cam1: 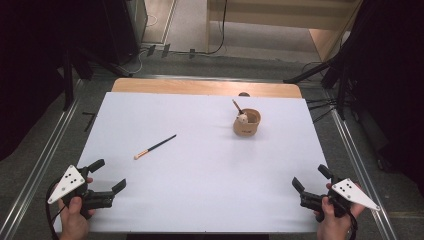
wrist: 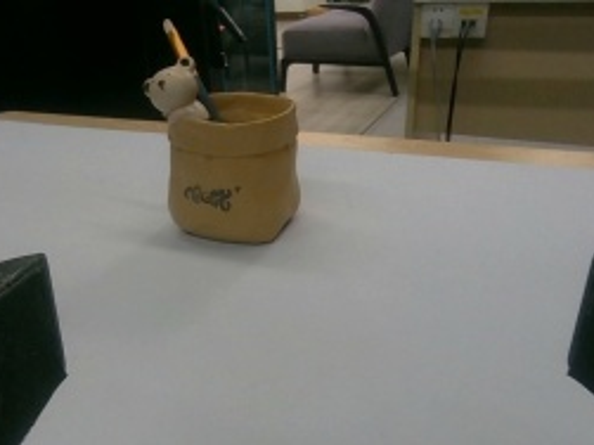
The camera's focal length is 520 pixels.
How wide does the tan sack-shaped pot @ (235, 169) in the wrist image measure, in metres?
0.07
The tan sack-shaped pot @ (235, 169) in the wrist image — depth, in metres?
0.29
